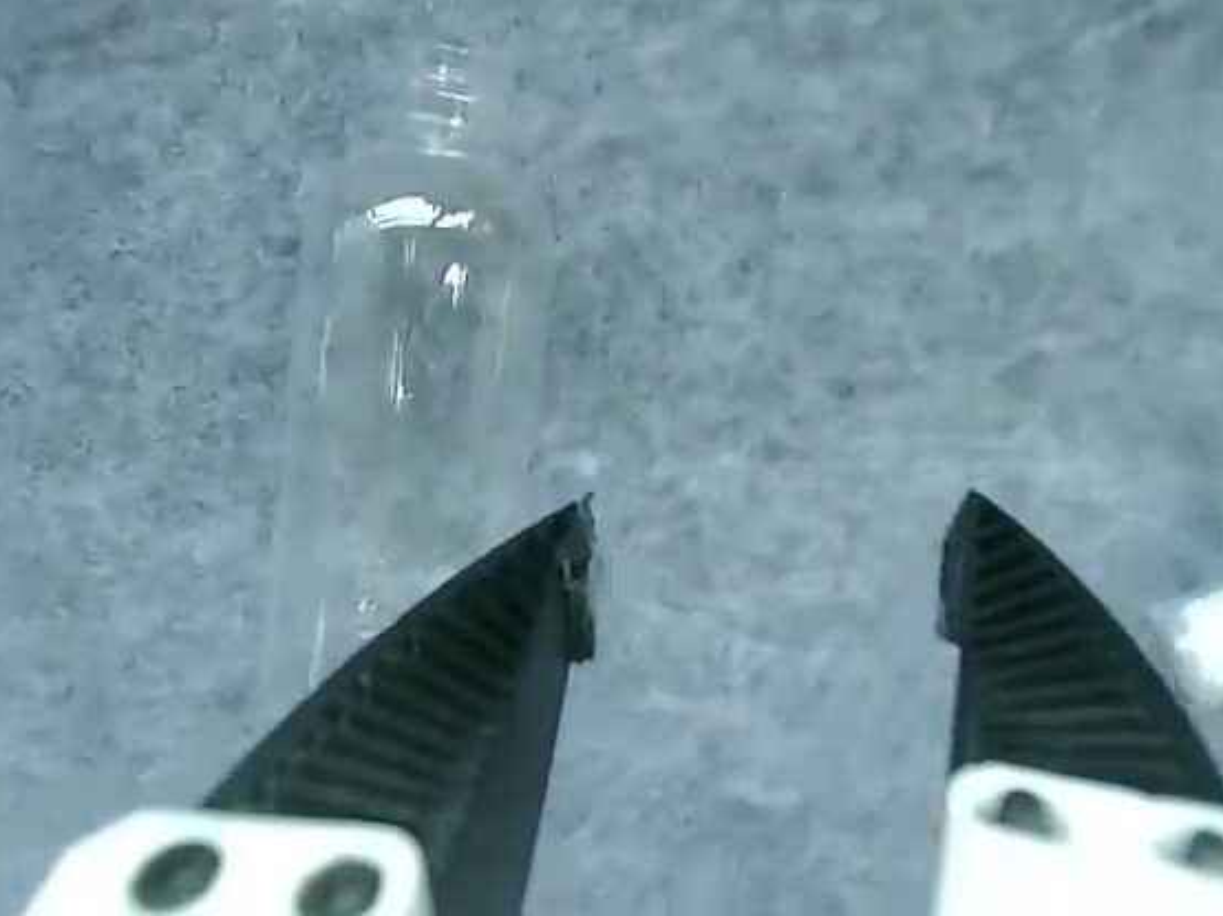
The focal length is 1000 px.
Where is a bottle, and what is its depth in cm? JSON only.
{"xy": [427, 259], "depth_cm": 18.5}
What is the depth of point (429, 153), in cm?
18.2
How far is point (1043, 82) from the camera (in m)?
0.165
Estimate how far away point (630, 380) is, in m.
0.184
